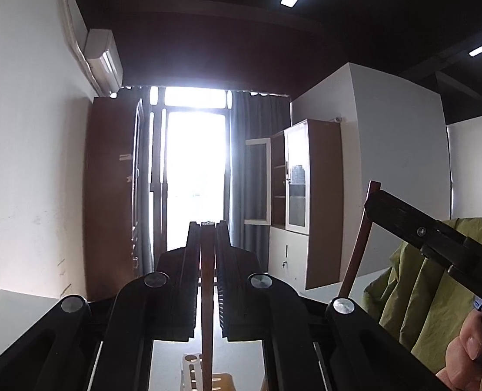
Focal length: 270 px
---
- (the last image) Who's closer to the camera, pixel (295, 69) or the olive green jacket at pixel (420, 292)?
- The olive green jacket at pixel (420, 292).
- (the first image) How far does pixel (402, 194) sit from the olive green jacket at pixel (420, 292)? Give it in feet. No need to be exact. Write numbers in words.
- Seven feet.
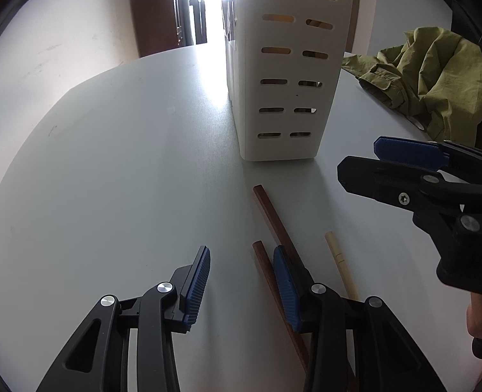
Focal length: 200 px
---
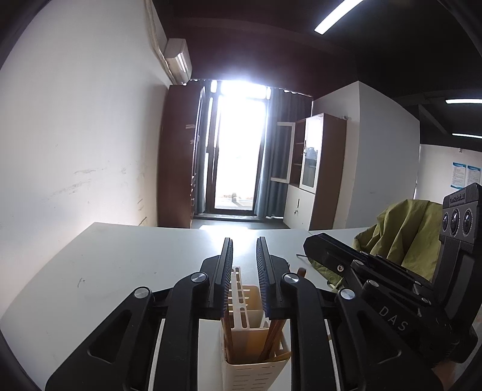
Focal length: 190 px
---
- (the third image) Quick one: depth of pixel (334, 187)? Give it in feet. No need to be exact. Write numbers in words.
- Seven feet.
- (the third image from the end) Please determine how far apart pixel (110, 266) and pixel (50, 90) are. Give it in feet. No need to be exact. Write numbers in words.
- Five feet.
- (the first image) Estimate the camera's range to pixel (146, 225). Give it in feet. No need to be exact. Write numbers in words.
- Ten feet.
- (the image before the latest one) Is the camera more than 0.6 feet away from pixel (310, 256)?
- No.
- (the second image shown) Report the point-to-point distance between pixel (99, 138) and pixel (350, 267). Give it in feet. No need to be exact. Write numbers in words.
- One foot.
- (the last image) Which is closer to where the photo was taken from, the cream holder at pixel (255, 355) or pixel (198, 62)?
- The cream holder at pixel (255, 355).
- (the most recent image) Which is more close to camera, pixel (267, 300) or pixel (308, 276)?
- Pixel (267, 300).
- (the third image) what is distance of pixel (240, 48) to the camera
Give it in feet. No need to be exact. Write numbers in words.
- Six feet.
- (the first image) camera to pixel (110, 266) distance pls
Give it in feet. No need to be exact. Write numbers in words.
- Seven feet.
